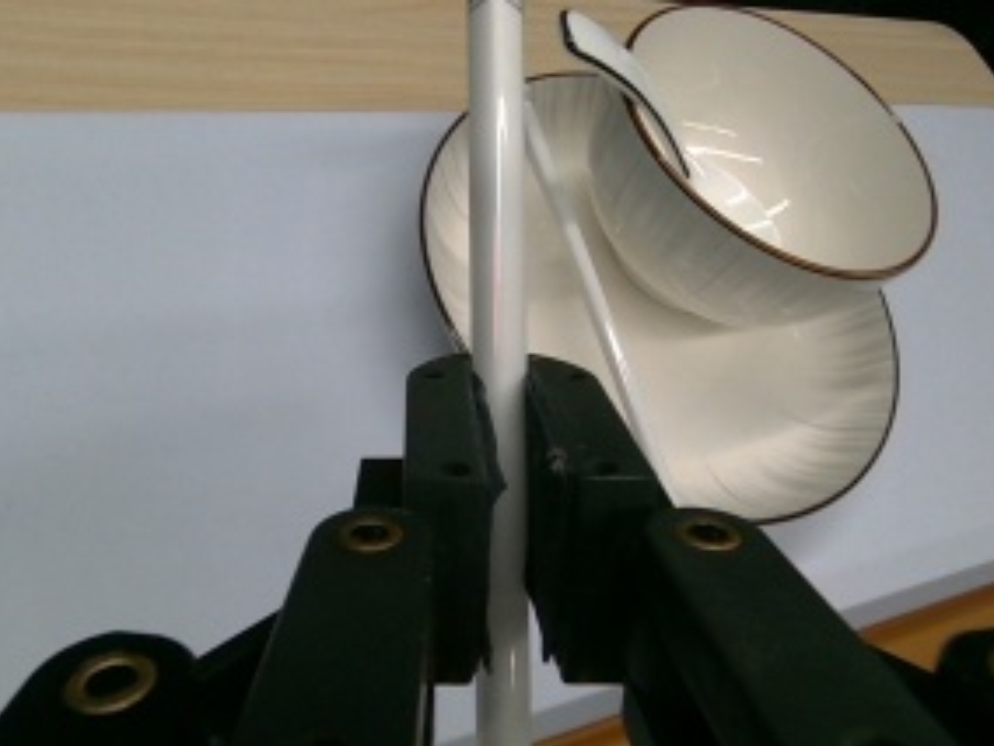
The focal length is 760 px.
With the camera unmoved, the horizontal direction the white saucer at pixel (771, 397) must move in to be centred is left.
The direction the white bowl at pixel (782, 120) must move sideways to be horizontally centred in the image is left.
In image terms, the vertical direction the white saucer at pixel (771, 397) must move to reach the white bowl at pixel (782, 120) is up.
